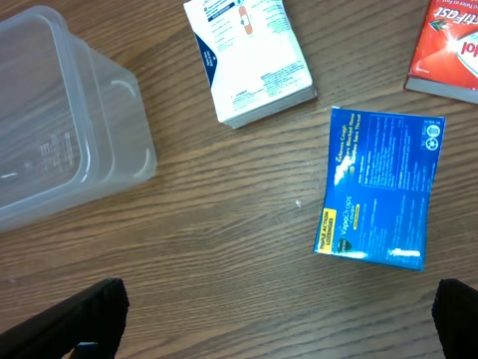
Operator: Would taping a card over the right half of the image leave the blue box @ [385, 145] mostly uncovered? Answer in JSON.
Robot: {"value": "no"}
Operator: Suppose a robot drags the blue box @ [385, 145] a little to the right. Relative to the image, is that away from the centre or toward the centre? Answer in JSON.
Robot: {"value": "away from the centre"}
